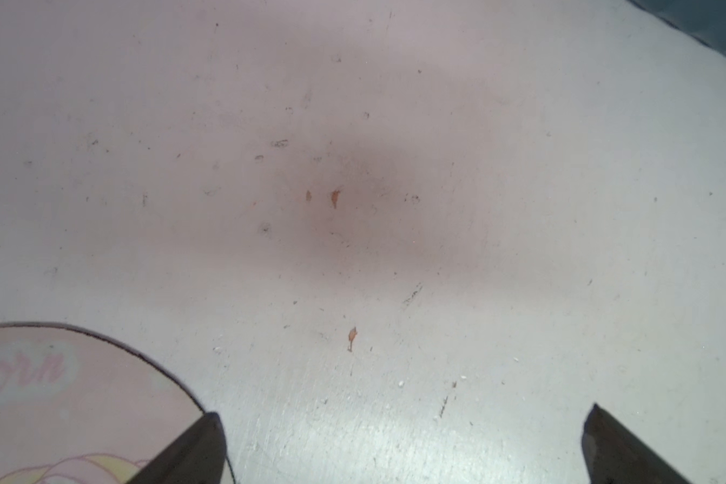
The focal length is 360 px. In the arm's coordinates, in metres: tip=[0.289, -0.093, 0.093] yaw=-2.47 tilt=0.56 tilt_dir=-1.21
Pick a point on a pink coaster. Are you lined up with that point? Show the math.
Pink coaster: pixel (19, 414)
Where the gripper would land: (368, 349)
Offset right in the picture: about -0.148 m
Offset up in the picture: about -0.020 m
Picture right, in the arm's axes = (cos(yaw), sin(yaw)) = (cos(-2.47), sin(-2.47)) = (-0.783, -0.622)
Picture up, in the arm's axes = (-sin(yaw), cos(yaw)) = (0.622, -0.783)
Move = offset right * picture right + offset up * picture up = -0.148 * (-0.783, -0.622) + (-0.020) * (0.622, -0.783) = (0.103, 0.108) m
New position = tip + move = (0.289, -0.093) + (0.103, 0.108) = (0.392, 0.015) m
Distance to move = sqrt(0.103^2 + 0.108^2) = 0.149 m
Lined up (within 0.02 m)? 0.149 >= 0.02, so no
